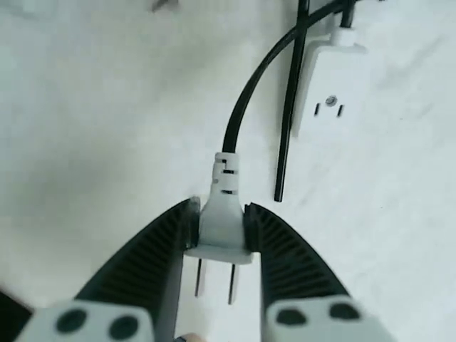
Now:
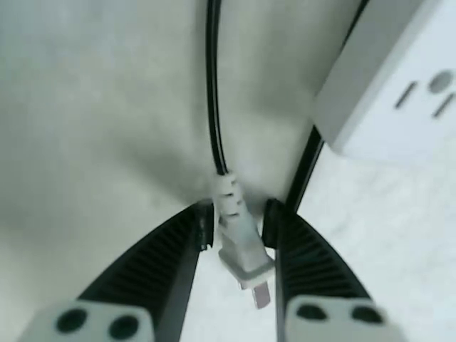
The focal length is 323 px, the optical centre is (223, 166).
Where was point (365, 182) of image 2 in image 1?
[310, 167]
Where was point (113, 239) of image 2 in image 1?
hidden
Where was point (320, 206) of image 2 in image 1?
[288, 186]
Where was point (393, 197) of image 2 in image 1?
[329, 174]
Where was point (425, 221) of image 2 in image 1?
[353, 188]
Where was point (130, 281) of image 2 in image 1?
on the gripper
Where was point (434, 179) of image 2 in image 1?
[349, 159]
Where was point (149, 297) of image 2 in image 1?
on the gripper
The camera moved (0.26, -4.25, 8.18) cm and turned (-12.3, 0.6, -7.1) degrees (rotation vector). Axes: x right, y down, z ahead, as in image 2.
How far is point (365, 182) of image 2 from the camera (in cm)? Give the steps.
Same point in image 1: (310, 167)
Lens distortion: small
Corrected for the turn = (310, 167) rotated by (12.3, -0.6, 7.1) degrees = (312, 108)
Disparity in y = 108 - 182 = -74 px
Pixels from centre = 108 - 166 = -58 px
Depth = (focal length · move down - pixels from centre · move ahead) / disparity = (323 · (-4.25) - (-58) · 8.18) / (-74) = (-1372.75 - (-474.44)) / (-74) = -898.31 / (-74) = 12.1 cm
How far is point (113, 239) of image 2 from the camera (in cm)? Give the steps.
Same point in image 1: hidden, so can't triangulate
Depth by eye ≈ 13.4 cm
